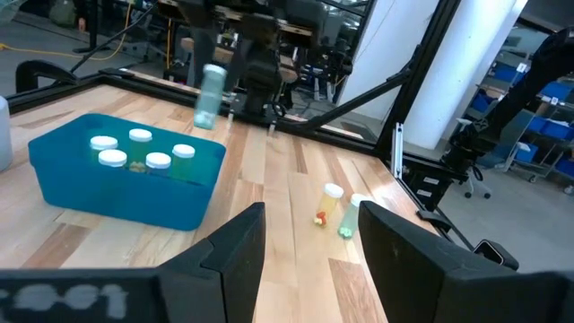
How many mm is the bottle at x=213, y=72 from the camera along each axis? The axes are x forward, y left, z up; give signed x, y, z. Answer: (301, 78, 96)
